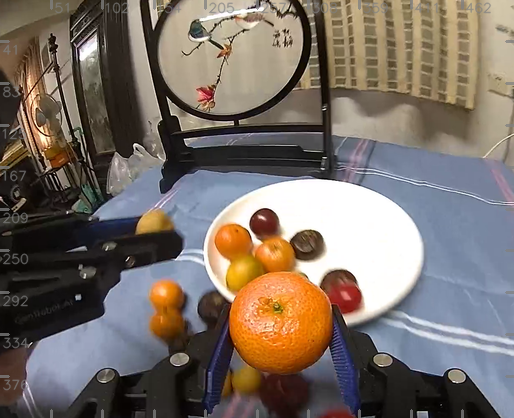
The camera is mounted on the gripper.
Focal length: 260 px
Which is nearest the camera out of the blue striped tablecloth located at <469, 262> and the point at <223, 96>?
Pretty sure it's the blue striped tablecloth located at <469, 262>.
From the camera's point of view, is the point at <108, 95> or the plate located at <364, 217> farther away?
The point at <108, 95> lies farther out.
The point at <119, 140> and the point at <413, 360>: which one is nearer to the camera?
The point at <413, 360>.
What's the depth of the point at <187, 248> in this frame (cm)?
Its depth is about 35.4 centimeters.
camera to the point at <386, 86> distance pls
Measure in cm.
Around 80.7 centimeters.
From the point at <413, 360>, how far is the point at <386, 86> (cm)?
94.8 centimeters
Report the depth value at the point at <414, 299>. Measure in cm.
Roughly 21.9 centimeters from the viewpoint.
